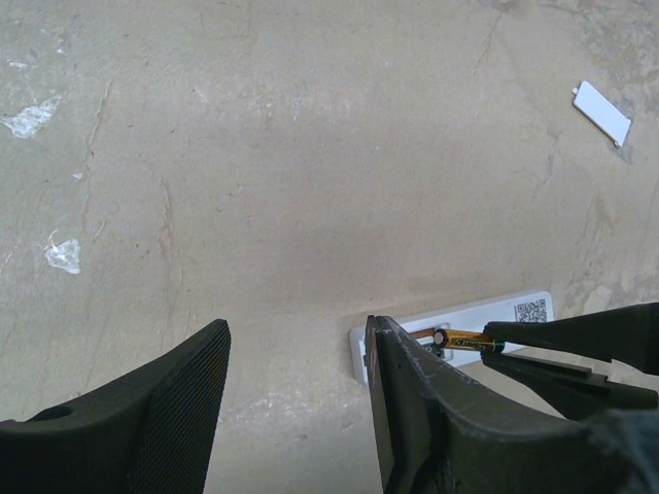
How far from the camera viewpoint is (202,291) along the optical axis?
246 millimetres

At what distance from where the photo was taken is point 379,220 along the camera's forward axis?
28.7 centimetres

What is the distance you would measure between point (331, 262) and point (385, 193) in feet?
0.193

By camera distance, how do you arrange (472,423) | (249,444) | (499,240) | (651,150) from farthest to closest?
(651,150), (499,240), (249,444), (472,423)

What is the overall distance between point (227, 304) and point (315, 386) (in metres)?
0.074

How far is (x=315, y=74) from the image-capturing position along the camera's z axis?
27.5 centimetres

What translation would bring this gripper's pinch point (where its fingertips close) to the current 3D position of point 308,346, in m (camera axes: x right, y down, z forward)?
(-0.004, 0.034, 0.119)

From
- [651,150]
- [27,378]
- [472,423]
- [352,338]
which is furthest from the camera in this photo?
[651,150]

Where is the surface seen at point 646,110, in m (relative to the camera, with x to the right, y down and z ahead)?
(0.276, -0.119, 0.384)

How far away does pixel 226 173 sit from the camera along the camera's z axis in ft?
0.829

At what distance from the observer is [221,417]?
0.810 feet

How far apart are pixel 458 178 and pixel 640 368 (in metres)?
0.191

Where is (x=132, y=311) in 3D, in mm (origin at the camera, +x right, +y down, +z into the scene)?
(-104, 34, 232)

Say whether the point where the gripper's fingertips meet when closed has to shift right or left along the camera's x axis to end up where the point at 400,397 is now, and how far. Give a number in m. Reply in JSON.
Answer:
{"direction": "right", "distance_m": 0.026}

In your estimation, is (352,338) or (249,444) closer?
(249,444)

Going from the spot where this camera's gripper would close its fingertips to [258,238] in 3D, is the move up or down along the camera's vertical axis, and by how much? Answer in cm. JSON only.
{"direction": "up", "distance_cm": 3.1}

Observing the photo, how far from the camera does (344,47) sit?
11.13 inches

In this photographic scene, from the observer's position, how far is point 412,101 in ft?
0.982

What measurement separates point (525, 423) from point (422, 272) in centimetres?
23.9

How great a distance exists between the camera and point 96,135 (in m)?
0.230

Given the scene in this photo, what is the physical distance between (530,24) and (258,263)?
0.280m

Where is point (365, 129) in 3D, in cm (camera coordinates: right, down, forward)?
(2.3, -7.6, 28.6)

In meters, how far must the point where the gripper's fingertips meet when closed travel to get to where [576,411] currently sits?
0.119

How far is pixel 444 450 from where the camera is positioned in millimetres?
71

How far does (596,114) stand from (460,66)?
0.438ft

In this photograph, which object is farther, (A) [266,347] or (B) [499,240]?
(B) [499,240]

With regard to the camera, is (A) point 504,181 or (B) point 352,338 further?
(A) point 504,181
